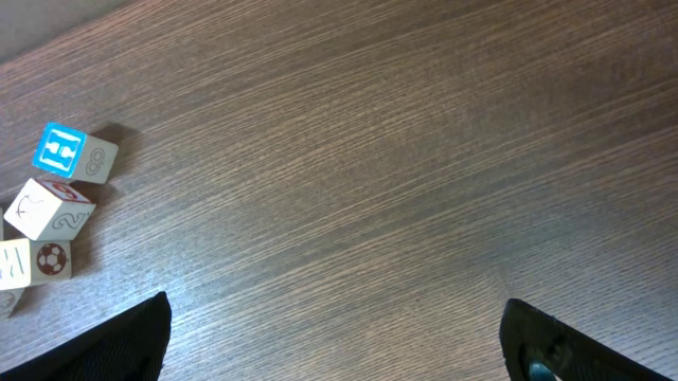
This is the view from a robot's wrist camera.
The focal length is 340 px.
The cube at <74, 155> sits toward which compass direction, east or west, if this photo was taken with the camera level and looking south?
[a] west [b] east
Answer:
b
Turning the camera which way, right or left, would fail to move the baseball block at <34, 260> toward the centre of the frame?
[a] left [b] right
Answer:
b
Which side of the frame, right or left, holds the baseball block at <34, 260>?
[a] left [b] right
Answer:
a
